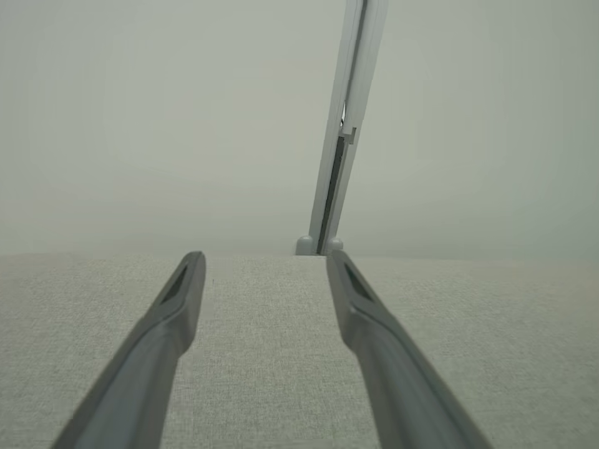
what's the real distance the spot at x=564, y=366 to the spot at x=410, y=179
In centimetres, please.
Answer:
51.0 centimetres
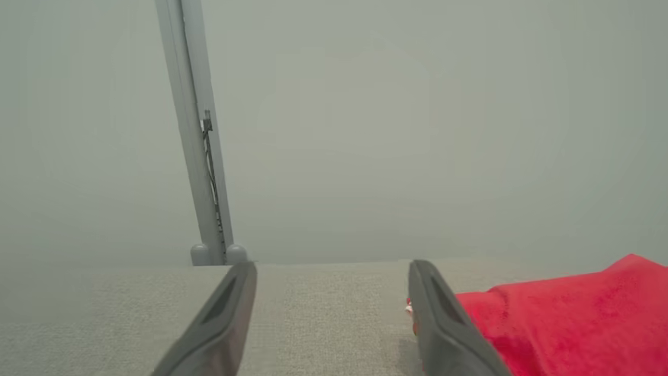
what's the real distance the spot at x=136, y=205 to the spot at x=386, y=49
In centimetres, please.
Answer:
54.8 centimetres
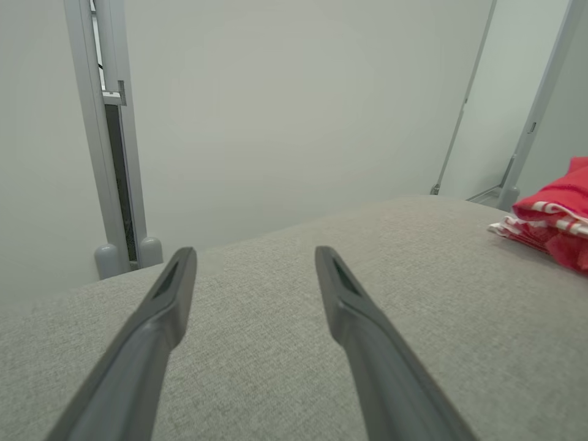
what's the real distance the spot at x=427, y=318 to the spot at x=266, y=281
In centimetres, please.
Answer:
12.8 centimetres
